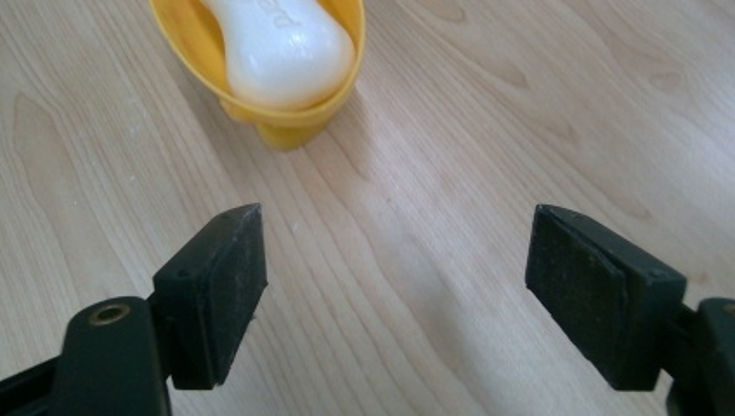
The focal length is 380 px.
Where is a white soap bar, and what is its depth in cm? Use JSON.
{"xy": [290, 49], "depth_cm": 13.5}
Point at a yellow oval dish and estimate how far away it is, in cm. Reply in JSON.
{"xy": [297, 123], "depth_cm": 14.4}
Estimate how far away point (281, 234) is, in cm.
17.3
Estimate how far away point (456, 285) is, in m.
0.16
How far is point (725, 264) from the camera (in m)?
0.16
